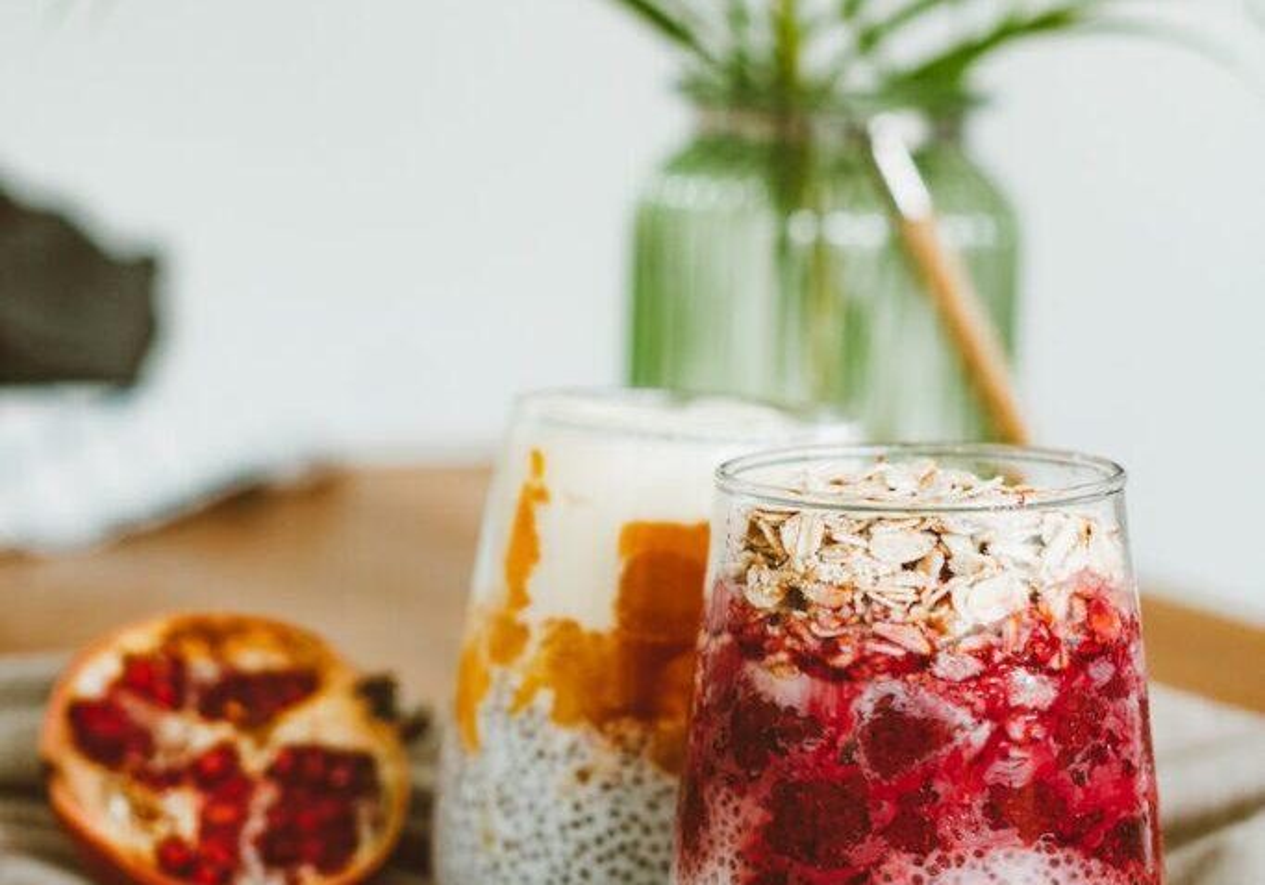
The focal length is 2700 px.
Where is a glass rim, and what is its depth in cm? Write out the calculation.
Position in the image: (930, 450)
Endpoints: (715, 476), (1127, 476)
Apparent size = 1127 - 715 = 412 px
Real size ≈ 7.2 cm
Distance from the camera = focal length * real size / apparent size = 2700 * 7.2 / 412 = 47.2 cm
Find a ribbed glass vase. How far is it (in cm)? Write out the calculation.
Position in the image: (812, 274)
Endpoints: (638, 230), (1012, 323)
Apparent size = sqrt((1012 - 638)^2 + (323 - 230)^2) = 385 px
Real size ≈ 10.4 cm
Distance from the camera = focal length * real size / apparent size = 2700 * 10.4 / 385 = 72.9 cm
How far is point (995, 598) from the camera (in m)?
0.442
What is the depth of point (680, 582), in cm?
51.2
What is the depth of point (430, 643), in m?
0.761
